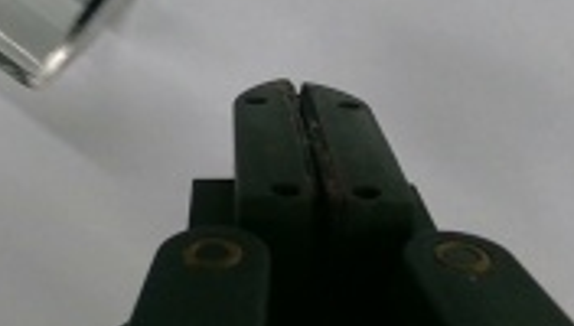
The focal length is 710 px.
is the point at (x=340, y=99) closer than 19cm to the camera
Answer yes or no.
Yes
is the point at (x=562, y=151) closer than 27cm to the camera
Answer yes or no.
Yes
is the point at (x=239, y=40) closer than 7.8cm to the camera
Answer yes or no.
No
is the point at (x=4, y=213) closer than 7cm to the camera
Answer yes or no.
No
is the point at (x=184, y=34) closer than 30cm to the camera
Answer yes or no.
Yes
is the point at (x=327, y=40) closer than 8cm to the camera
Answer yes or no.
No
